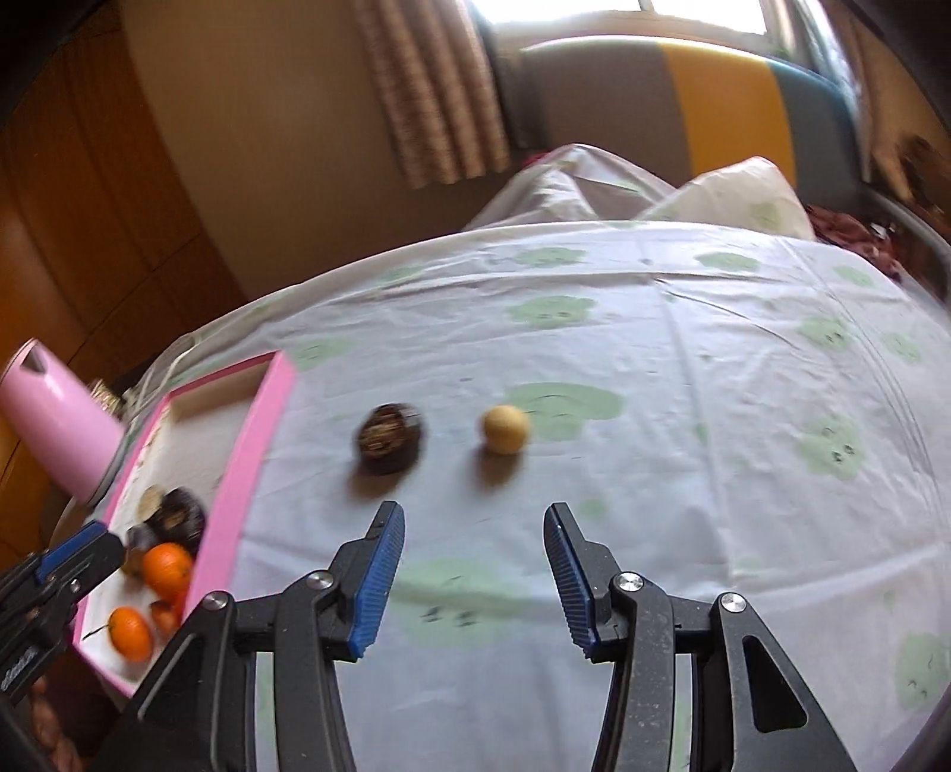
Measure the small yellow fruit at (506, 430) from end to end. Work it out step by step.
Real span ≈ 2.6 cm
Edge pixels: (506, 405), (506, 455)
Apparent span = 455 - 405 = 50 px
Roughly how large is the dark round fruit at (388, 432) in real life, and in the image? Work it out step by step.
Real span ≈ 4.1 cm
Edge pixels: (384, 404), (394, 473)
Apparent span = sqrt((394 - 384)^2 + (473 - 404)^2) = 70 px
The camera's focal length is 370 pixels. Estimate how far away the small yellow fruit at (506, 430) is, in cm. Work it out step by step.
Distance = focal length * real span / apparent span = 370 * 2.6 / 50 = 19.2 cm
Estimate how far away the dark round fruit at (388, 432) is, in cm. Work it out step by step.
Distance = focal length * real span / apparent span = 370 * 4.1 / 70 = 21.7 cm
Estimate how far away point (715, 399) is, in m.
0.18
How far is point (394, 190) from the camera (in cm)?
106.4
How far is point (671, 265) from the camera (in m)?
0.28
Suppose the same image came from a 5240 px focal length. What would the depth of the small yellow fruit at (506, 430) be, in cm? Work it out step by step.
Distance = focal length * real span / apparent span = 5240 * 2.6 / 50 = 272.5 cm
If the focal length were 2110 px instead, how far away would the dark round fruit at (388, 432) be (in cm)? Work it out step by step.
Distance = focal length * real span / apparent span = 2110 * 4.1 / 70 = 123.6 cm
